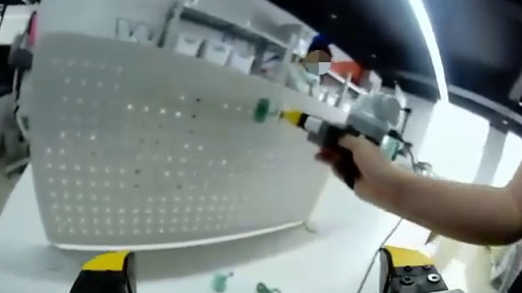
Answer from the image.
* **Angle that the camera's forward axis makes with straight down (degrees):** 77 deg
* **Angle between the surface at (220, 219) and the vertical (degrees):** 1 deg
